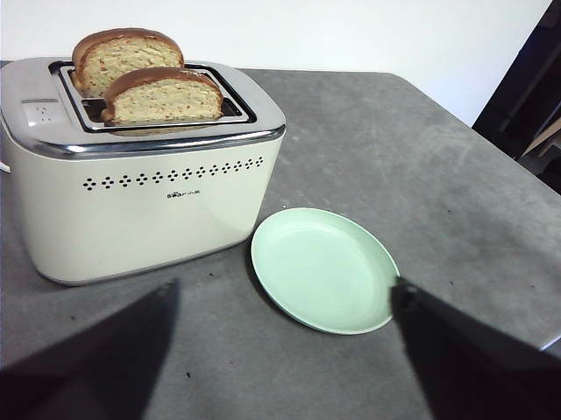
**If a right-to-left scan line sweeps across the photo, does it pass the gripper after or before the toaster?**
before

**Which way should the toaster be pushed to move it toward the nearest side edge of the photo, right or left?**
left

